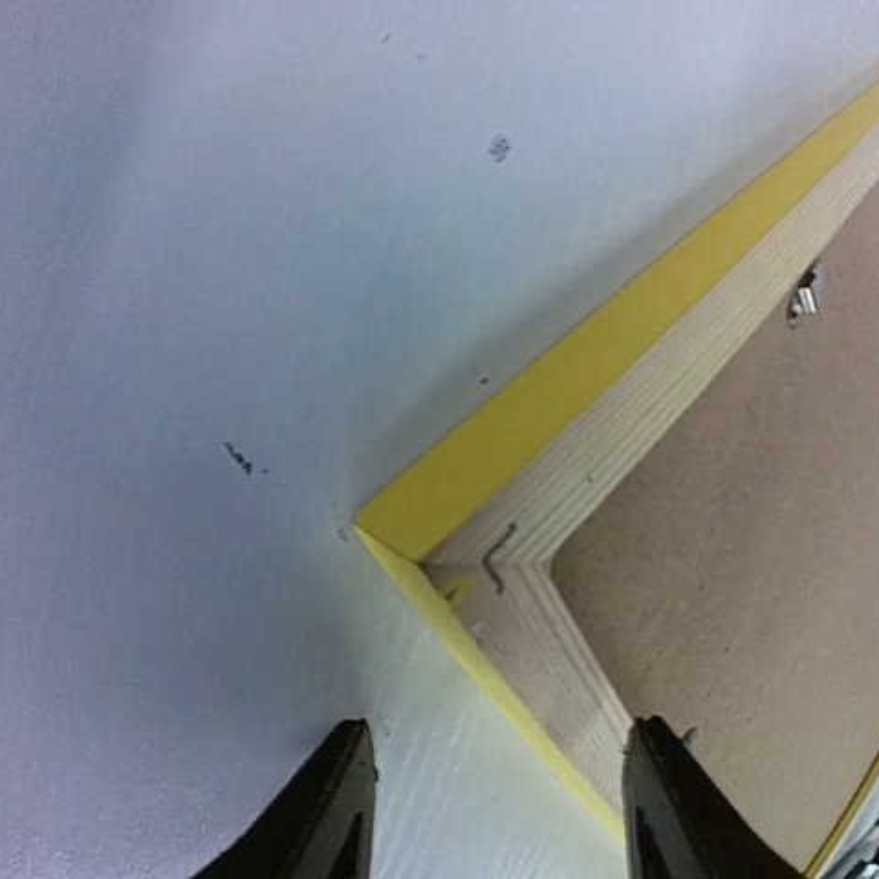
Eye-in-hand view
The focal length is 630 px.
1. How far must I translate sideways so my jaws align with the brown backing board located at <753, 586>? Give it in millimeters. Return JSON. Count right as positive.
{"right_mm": 67}
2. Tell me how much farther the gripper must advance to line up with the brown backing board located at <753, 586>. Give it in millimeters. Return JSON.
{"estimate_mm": 60}
